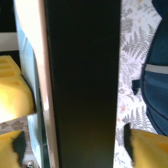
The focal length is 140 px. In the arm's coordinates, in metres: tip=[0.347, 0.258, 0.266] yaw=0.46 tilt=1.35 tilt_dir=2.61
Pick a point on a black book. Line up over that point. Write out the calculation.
Black book: pixel (82, 70)
Spot straight below the gripper: (75, 136)
Error right in the picture: about 0.053 m
Error up in the picture: about 0.015 m
Picture right, in the arm's axes = (cos(yaw), sin(yaw)) = (cos(0.46), sin(0.46)) = (0.896, 0.444)
Picture up, in the arm's axes = (-sin(yaw), cos(yaw)) = (-0.444, 0.896)
Move = error right * picture right + error up * picture up = 0.053 * (0.896, 0.444) + 0.015 * (-0.444, 0.896) = (0.041, 0.037) m
Target = tip + move = (0.347, 0.258) + (0.041, 0.037) = (0.388, 0.295) m
Distance to move = sqrt(0.041^2 + 0.037^2) = 0.055 m
Lined up before moving (within 0.02 m)? 0.055 >= 0.02, so no
